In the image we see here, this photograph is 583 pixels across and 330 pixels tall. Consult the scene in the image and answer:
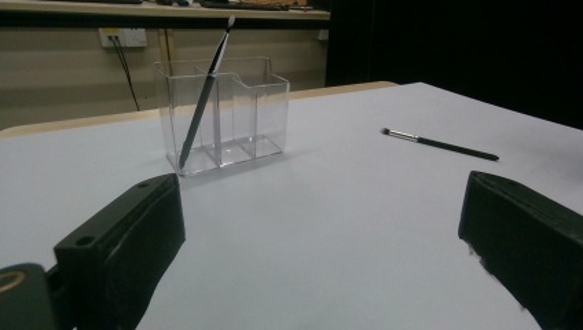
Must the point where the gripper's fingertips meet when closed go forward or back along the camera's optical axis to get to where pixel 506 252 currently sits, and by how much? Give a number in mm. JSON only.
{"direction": "back", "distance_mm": 38}

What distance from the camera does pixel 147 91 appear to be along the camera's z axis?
142.3cm

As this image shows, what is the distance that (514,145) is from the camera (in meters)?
0.44

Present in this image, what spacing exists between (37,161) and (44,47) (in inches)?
45.56

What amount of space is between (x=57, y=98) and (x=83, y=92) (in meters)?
0.10

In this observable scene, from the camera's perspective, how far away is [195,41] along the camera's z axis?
1468 millimetres

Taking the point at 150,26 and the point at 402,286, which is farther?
the point at 150,26

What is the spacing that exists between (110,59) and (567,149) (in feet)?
4.95

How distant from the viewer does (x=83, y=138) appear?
0.35 metres

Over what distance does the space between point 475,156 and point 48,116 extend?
4.991 ft

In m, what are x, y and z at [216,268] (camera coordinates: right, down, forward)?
(-0.053, 0.072, 0.208)

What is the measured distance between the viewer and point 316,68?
1.99 meters

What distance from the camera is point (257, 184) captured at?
30.1 centimetres

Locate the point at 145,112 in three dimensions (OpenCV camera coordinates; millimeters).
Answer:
(-249, -90, 502)

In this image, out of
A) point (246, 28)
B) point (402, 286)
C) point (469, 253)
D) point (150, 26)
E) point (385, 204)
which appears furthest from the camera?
point (246, 28)

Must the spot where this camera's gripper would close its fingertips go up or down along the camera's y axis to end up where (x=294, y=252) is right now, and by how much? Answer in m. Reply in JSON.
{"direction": "down", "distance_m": 0.059}

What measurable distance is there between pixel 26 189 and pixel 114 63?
48.66 inches

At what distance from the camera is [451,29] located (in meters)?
1.16

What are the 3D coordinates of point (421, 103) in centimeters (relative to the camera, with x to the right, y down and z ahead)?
(25.0, -11.9, 57.5)

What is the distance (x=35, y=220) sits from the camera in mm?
235

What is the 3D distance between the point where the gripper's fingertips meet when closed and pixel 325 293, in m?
0.11

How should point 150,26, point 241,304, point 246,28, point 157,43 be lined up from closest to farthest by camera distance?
1. point 241,304
2. point 150,26
3. point 246,28
4. point 157,43

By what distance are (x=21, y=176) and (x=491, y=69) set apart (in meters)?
1.29

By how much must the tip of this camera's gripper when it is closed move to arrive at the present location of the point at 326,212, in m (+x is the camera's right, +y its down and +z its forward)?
(0.021, 0.035, 0.156)

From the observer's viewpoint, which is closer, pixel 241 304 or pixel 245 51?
pixel 241 304

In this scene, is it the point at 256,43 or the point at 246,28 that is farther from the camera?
the point at 256,43

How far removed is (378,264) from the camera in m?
0.22
